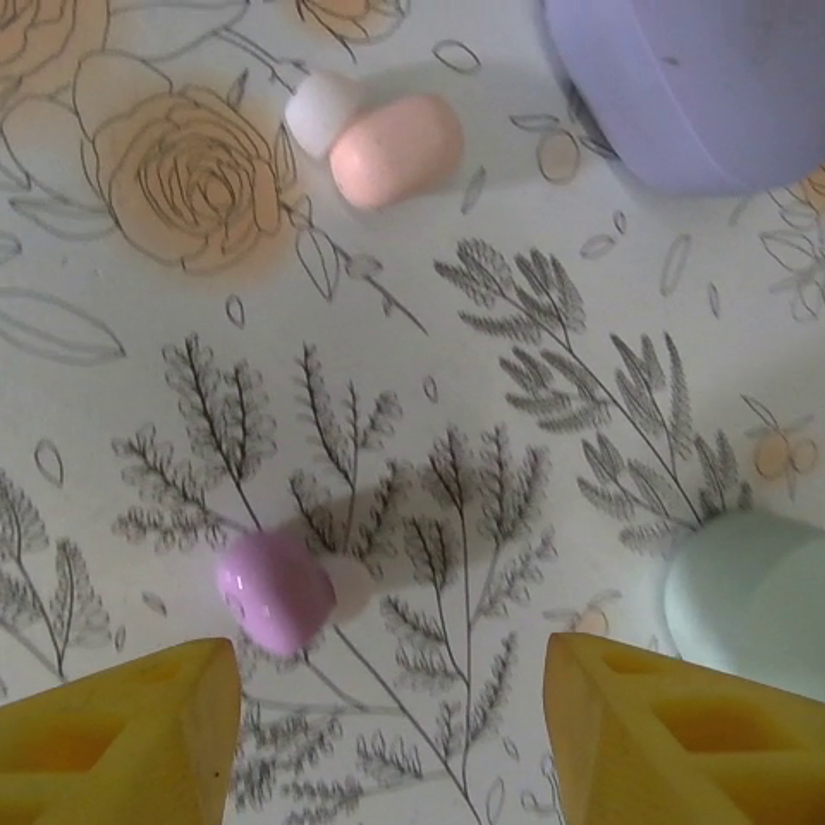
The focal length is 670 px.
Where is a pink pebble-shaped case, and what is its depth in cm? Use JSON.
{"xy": [401, 150], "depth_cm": 9.9}
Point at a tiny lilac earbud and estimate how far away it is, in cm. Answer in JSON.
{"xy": [282, 593], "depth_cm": 10.6}
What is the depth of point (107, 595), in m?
0.110
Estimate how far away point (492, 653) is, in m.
0.140
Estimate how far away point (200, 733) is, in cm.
7.7
